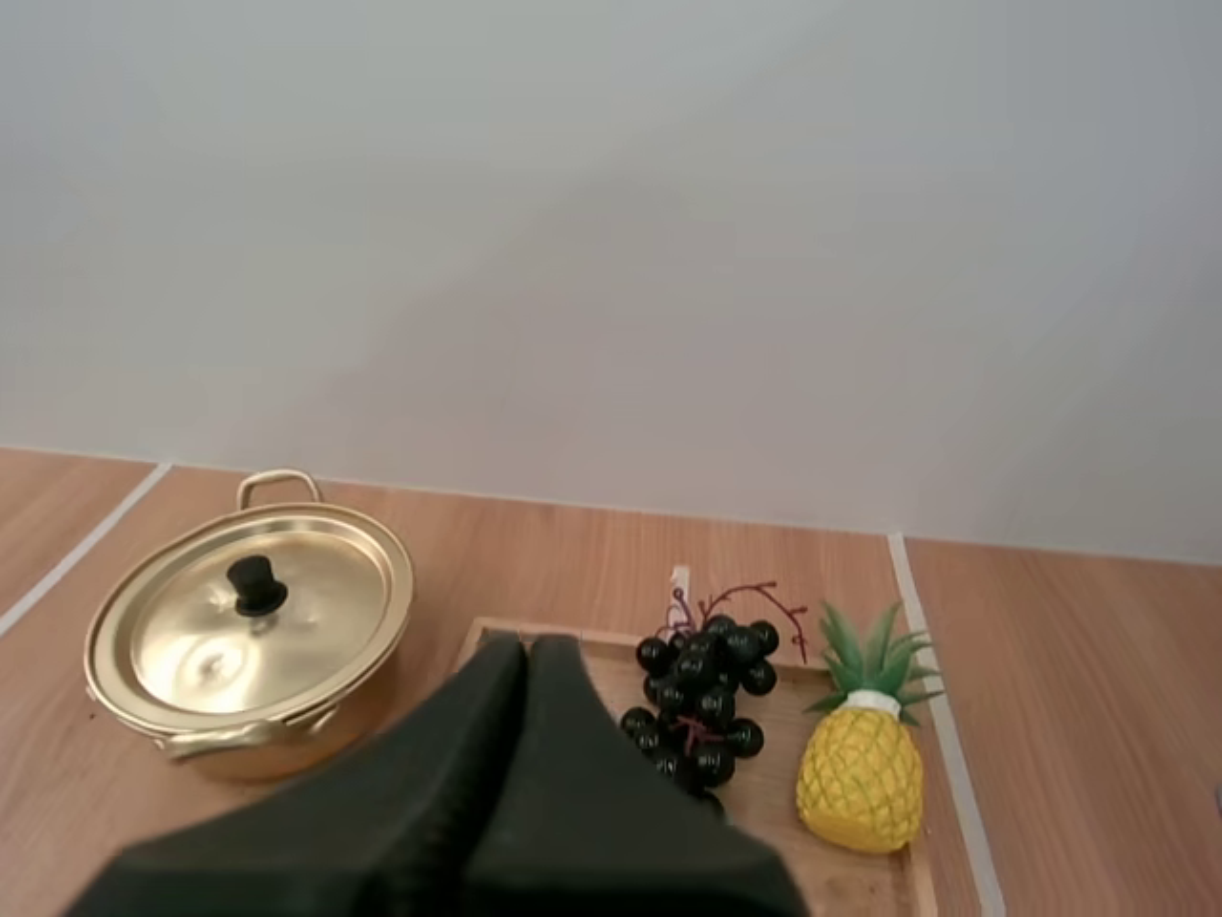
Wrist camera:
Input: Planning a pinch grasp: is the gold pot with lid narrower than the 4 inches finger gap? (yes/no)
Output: No
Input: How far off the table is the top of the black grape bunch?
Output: 2.8 inches
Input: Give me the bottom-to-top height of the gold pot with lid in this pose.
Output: 4.0 inches
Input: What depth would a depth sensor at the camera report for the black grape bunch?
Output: 15.3 inches
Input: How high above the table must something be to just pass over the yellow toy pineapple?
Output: 2.6 inches
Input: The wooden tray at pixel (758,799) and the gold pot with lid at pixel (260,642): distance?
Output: 11.0 inches
